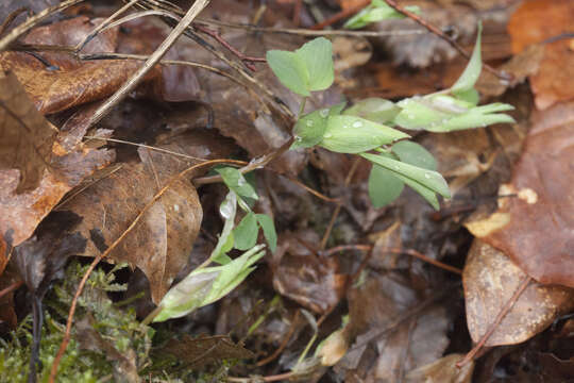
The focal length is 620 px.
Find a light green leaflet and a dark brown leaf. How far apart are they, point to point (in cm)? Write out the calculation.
Light green leaflet: at (207, 285), depth ≈ 13.1 cm
Dark brown leaf: at (205, 350), depth ≈ 14.7 cm
Difference in the image plane ≈ 1.8 cm
Depth difference = 14.7 − 13.1 = 1.6 cm
Total distance = √(difference in the image plane² + depth difference²) = √(1.8² + 1.6²) = 2.4 cm
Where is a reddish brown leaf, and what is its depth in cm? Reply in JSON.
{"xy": [159, 221], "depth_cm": 14.4}
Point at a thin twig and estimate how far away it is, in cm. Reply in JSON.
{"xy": [309, 31], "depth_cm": 18.4}
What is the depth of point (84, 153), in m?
0.14
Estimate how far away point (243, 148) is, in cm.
16.5
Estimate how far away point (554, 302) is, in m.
0.17
